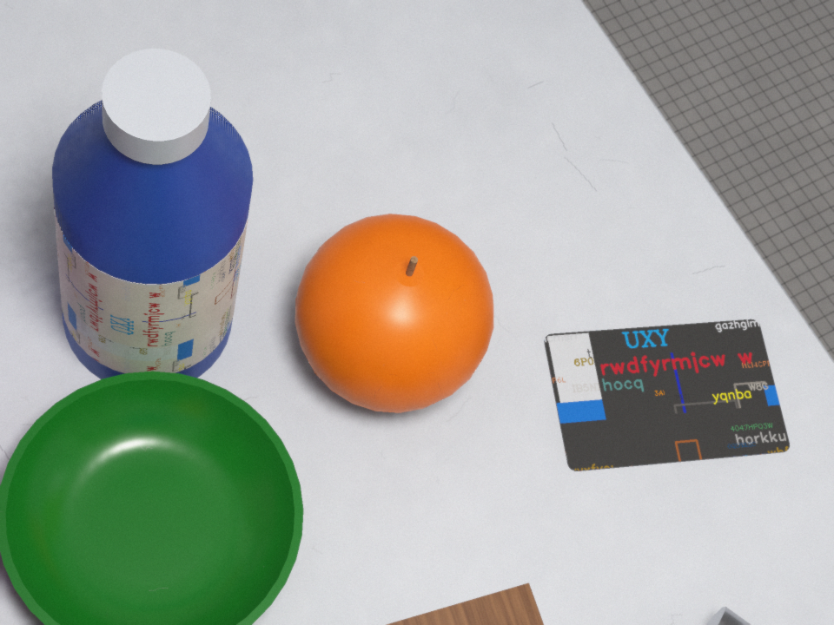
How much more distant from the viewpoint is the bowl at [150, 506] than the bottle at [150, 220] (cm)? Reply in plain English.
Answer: The bowl at [150, 506] sits deeper in the scene than the bottle at [150, 220], by 8.0 cm.
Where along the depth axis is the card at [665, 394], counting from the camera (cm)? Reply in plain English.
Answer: The distance between the lens and the card at [665, 394] is 61.0 cm.
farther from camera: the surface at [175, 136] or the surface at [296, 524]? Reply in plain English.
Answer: Seen from the camera, of the surface at [175, 136] and the surface at [296, 524] the further one is the surface at [296, 524].
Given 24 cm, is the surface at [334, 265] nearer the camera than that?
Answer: No
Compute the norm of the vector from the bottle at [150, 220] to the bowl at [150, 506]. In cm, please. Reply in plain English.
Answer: In the real scene, the bottle at [150, 220] and the bowl at [150, 506] are separated by 12.3 cm, point to point.
